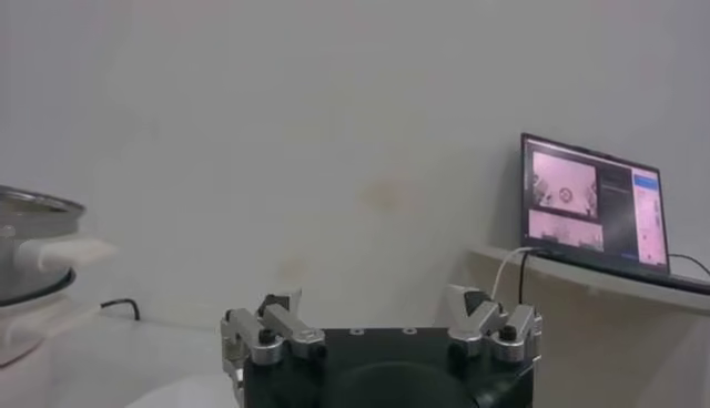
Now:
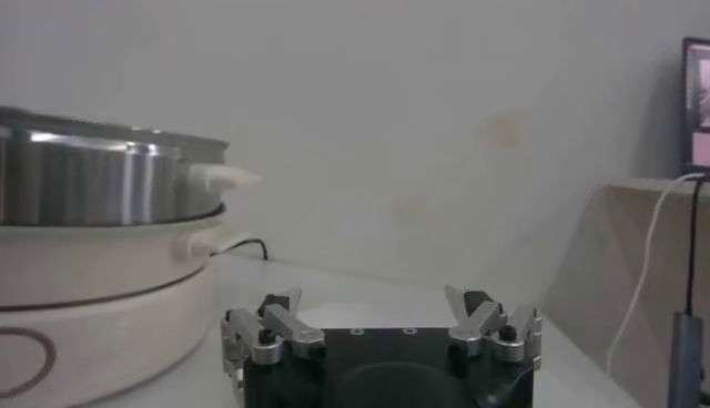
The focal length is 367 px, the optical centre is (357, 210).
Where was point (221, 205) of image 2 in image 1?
[68, 275]
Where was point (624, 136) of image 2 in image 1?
[481, 208]
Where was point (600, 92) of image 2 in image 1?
[463, 170]
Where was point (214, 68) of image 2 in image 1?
[93, 113]
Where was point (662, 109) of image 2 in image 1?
[509, 187]
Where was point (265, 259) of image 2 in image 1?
[136, 320]
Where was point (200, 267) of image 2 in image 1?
[31, 348]
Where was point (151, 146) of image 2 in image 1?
out of view
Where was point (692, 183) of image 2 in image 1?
[521, 255]
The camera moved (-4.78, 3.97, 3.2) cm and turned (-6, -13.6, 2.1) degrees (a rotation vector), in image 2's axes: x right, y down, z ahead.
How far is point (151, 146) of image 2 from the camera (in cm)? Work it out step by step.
Same point in image 1: out of view, so can't triangulate
Depth by eye ≈ 28.6 cm
